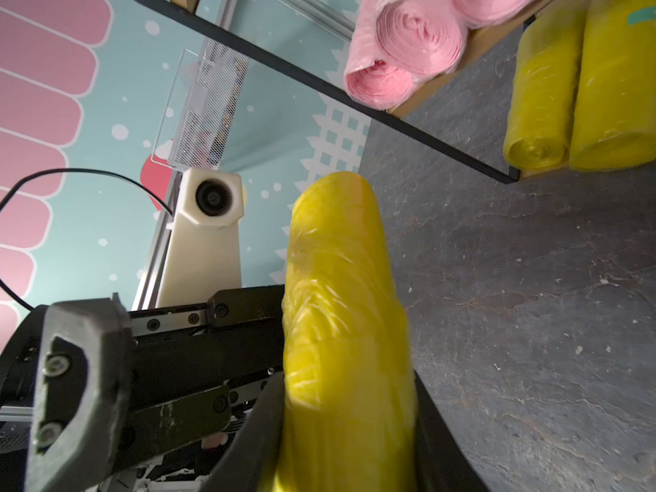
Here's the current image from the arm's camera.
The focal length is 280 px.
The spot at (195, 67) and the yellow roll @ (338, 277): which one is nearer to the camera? Looks like the yellow roll @ (338, 277).
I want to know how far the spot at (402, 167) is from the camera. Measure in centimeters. Close to 54.0 centimeters.
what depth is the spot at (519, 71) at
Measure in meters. The camera is 0.262 meters from the spot at (519, 71).
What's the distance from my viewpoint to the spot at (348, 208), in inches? Roughly 4.2 inches from the viewpoint.
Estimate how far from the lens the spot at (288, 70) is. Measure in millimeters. It's about 208 millimeters away.
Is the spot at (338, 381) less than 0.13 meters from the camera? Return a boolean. true
